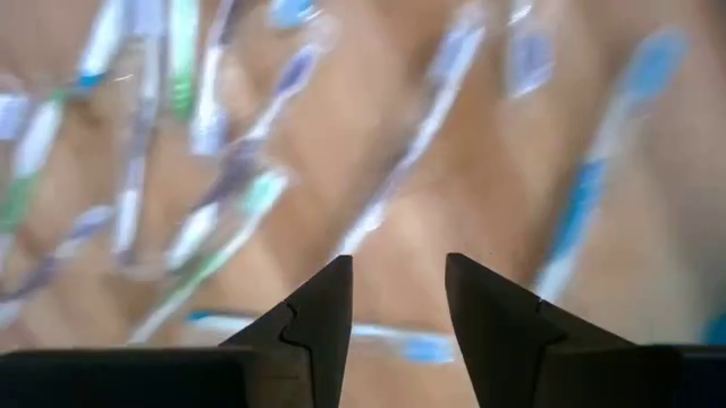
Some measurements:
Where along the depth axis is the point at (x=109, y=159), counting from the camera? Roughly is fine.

24 cm

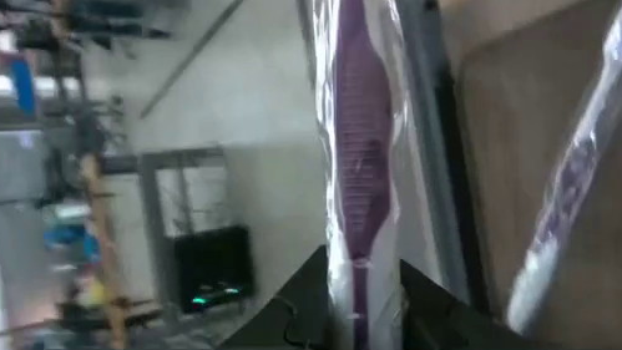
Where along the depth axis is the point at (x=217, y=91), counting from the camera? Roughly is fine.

287 cm

